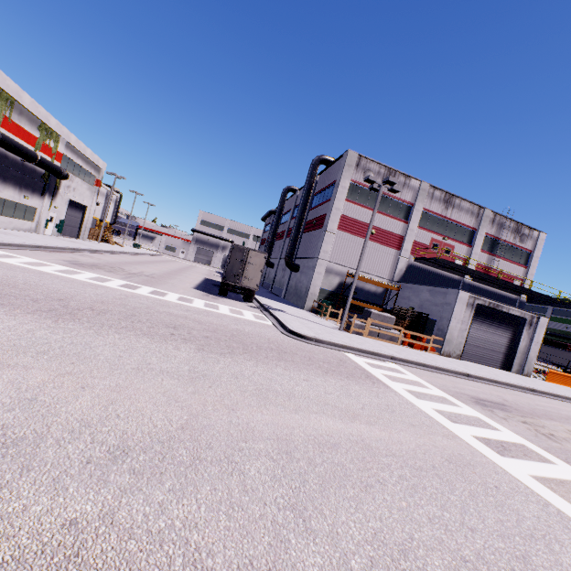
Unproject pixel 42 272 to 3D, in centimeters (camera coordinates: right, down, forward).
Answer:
(-1046, -56, 1263)

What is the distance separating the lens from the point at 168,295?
625 inches

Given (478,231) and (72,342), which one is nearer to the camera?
(72,342)

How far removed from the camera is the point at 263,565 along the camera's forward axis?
2.63m

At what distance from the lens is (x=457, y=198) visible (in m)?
29.6

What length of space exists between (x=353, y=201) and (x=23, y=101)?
28.1 metres

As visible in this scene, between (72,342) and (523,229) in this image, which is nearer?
(72,342)

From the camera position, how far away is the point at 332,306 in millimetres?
26064

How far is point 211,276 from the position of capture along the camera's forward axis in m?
41.8

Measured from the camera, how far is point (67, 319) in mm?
7603

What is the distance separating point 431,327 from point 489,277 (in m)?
9.99

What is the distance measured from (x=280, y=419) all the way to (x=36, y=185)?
3465cm

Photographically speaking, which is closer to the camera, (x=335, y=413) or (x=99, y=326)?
(x=335, y=413)

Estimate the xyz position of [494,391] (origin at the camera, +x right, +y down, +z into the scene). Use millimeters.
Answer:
(10379, 5251, 14482)

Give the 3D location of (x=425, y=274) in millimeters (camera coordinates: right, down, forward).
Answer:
(14174, -1041, 29516)

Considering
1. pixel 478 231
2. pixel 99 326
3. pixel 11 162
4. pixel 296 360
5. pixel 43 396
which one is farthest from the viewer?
pixel 478 231

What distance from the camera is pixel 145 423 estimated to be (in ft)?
13.8

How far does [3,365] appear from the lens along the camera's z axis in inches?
184

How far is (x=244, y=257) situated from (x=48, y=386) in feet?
54.4

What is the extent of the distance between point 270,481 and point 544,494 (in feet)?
17.9

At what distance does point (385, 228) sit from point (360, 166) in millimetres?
6146

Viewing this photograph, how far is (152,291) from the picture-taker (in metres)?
15.6

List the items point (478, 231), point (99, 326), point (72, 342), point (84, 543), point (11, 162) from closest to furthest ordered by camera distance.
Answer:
point (84, 543) < point (72, 342) < point (99, 326) < point (11, 162) < point (478, 231)
